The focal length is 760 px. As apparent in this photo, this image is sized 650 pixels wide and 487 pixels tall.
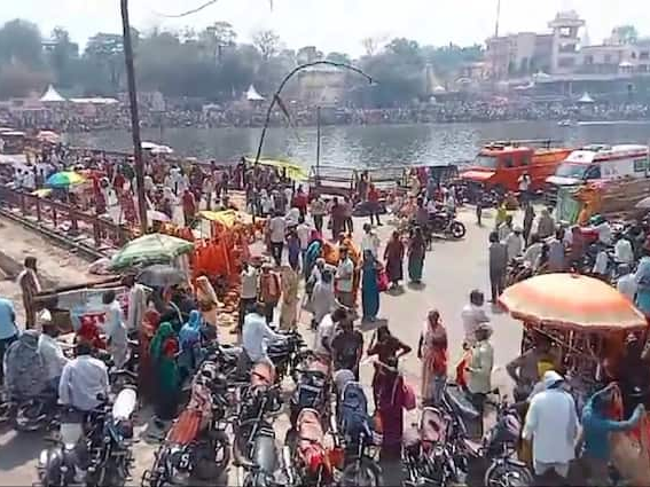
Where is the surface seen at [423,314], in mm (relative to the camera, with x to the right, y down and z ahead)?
(1710, 1233, 13266)

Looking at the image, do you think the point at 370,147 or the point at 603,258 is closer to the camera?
the point at 603,258

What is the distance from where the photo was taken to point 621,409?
7.16 m

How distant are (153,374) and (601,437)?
4.91m

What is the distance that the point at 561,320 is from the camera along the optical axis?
7799mm

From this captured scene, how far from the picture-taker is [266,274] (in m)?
11.7

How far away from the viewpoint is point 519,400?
25.3 feet

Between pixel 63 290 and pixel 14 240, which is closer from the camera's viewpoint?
pixel 63 290

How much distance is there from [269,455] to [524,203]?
1783 centimetres

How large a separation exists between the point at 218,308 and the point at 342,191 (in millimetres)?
12398

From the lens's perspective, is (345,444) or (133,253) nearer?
(345,444)

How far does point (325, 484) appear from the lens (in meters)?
7.09

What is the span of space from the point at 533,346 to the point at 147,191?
15996 millimetres

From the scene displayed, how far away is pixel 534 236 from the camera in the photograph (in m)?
16.4

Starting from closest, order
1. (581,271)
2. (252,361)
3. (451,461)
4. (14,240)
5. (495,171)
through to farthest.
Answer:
(451,461) < (252,361) < (581,271) < (14,240) < (495,171)

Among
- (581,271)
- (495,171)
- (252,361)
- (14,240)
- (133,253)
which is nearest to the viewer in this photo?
(252,361)

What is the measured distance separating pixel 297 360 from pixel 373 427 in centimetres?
207

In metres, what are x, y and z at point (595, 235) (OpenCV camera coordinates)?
(5.26, -0.16, 14.91)

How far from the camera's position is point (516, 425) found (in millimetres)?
7145

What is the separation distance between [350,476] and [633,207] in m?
16.0

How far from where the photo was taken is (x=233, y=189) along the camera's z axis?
88.8ft

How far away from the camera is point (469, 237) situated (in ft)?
65.1

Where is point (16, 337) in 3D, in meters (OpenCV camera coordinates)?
(-3.81, 1.16, 9.40)
